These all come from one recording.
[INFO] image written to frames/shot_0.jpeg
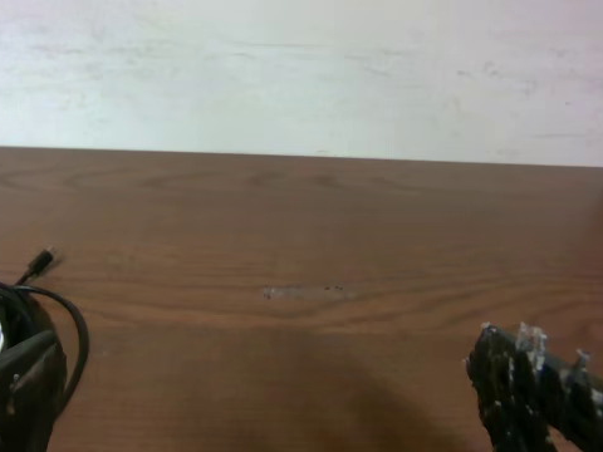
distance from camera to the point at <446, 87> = 588 millimetres.
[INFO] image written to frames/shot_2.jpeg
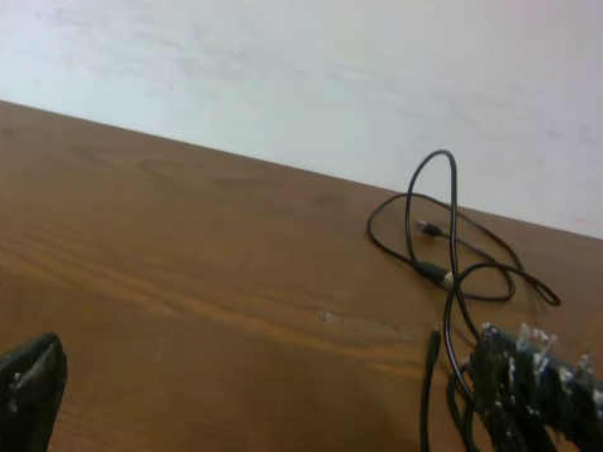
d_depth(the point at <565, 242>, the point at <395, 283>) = 173 millimetres.
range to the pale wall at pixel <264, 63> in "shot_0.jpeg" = 544 millimetres.
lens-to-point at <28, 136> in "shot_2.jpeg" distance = 522 millimetres.
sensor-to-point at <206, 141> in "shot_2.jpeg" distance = 612 millimetres.
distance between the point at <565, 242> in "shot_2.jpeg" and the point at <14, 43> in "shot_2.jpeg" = 844 millimetres.
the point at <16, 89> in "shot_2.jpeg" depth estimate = 594 millimetres.
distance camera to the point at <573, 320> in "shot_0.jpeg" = 368 millimetres.
